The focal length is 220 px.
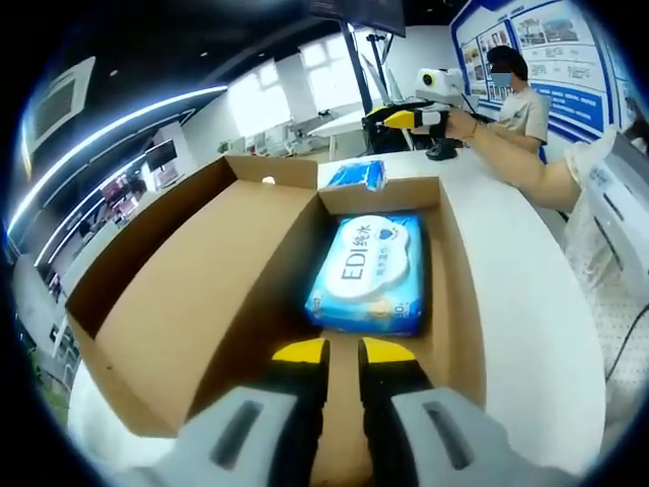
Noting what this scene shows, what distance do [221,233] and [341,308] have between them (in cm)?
14.2

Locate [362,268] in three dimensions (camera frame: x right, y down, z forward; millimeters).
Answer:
(20, 18, 187)

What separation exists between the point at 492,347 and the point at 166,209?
369 millimetres

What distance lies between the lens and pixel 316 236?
25.5 centimetres

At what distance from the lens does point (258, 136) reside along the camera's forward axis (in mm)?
3560

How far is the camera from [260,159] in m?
0.264

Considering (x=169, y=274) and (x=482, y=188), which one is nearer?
(x=169, y=274)

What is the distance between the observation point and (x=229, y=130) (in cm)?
414.1

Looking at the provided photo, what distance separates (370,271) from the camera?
0.598 feet

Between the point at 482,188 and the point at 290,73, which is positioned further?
the point at 290,73

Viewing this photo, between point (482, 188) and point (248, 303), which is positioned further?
point (482, 188)

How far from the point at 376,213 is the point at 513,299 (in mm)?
196

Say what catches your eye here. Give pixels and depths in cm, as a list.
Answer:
- white desk [508,304]: 16.4 cm
- open shoe box [162,304]: 12.7 cm
- lid [193,274]: 15.5 cm

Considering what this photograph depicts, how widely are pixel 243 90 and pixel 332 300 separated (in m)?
5.418

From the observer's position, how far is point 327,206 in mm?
276

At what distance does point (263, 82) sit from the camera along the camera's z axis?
340.6 centimetres

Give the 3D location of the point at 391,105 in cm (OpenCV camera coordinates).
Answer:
(9.1, -25.0, 30.6)

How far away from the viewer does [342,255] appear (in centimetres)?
20.7
